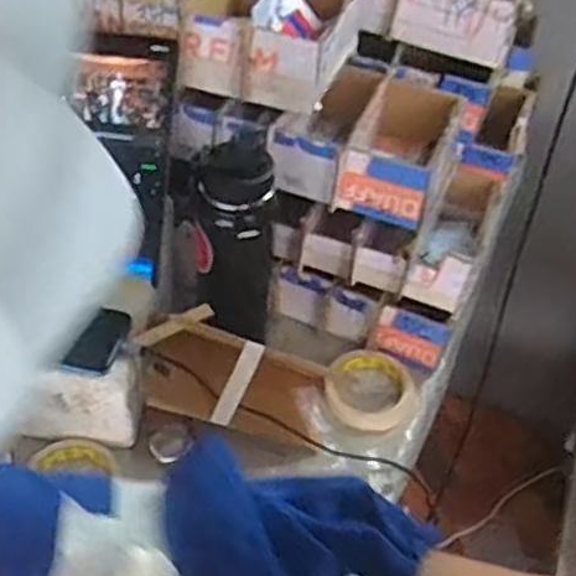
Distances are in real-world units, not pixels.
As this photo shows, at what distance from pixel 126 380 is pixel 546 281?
125.6 cm

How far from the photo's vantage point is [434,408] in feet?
2.880

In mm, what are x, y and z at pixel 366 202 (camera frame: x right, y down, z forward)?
(80, -87, 816)

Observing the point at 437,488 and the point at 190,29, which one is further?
the point at 437,488

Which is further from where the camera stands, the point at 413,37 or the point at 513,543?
the point at 513,543

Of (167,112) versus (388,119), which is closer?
(167,112)

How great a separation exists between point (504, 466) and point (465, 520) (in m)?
0.148

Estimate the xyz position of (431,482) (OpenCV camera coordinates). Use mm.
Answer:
(304, 413, 1652)

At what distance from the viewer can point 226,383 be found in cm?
75.4

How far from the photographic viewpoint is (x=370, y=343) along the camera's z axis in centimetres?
91.0

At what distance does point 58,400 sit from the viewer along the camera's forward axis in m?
0.757

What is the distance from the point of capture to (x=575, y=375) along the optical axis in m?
1.882

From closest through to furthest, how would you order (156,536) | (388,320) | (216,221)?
(156,536), (216,221), (388,320)

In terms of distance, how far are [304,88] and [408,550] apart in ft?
1.940

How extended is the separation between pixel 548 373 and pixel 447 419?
39.9 centimetres

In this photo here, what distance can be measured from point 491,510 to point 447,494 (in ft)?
0.378

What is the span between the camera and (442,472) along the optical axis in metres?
1.655

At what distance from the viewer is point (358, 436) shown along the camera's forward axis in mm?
831

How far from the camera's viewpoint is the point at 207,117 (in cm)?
82.6

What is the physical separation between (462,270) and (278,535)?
1.943 feet

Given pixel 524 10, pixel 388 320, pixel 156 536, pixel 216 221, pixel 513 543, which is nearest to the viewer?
pixel 156 536

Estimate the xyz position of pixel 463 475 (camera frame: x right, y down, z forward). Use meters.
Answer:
(0.378, 0.403, 1.677)

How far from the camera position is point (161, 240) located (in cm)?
83.4
